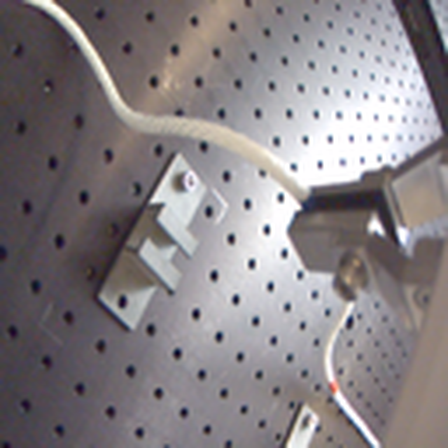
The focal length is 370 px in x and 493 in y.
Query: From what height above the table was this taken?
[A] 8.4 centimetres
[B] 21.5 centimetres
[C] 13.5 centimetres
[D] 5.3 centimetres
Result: [B] 21.5 centimetres
